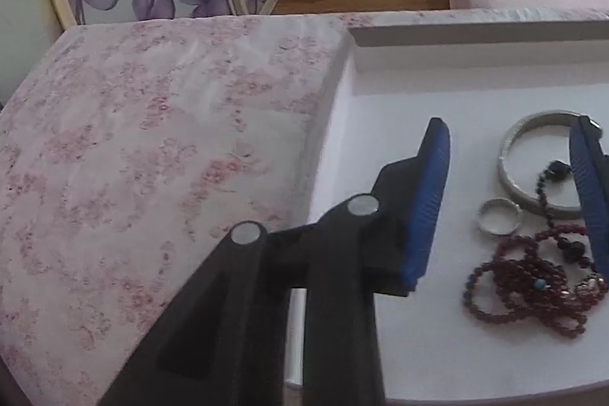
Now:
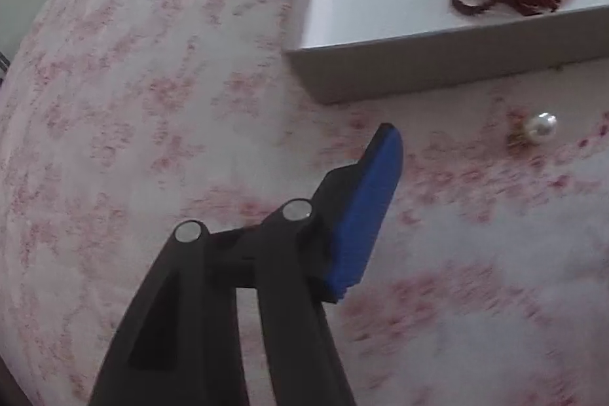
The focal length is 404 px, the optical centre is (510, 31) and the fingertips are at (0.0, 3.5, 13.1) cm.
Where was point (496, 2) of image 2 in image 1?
[517, 315]
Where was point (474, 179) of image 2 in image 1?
out of view
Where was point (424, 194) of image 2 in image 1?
out of view
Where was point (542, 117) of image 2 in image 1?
out of view
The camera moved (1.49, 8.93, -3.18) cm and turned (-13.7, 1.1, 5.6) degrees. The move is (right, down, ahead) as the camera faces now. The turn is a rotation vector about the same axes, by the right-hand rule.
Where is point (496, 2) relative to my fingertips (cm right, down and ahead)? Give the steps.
In image 1: (517, 315)
Lens distortion: too large to triangulate
Depth by eye ≈ 18.4 cm
Right of the camera = (x − centre x) × depth ÷ focal length = (496 − 510) × 18.4 ÷ 404 = -0.6 cm
Down from the camera = (y − centre y) × depth ÷ focal length = (2 − 31) × 18.4 ÷ 404 = -1.3 cm
From the fingertips = (right, down, depth) − fingertips = (-0.6, -1.3, 18.4) − (0.0, 3.5, 13.1) = (-0.6, -4.8, 5.3) cm
Would the fingertips close on that exact spot? no
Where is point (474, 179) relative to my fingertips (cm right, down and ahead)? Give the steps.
In image 1: out of view, so can't triangulate
Depth by eye ≈ 13.4 cm
Right of the camera ≈ -1.3 cm
Down from the camera ≈ 5.2 cm
From the fingertips = (right, down, depth) − fingertips = (-1.3, 5.2, 13.4) − (0.0, 3.5, 13.1) = (-1.3, 1.7, 0.3) cm
Would the fingertips close on that exact spot? maybe
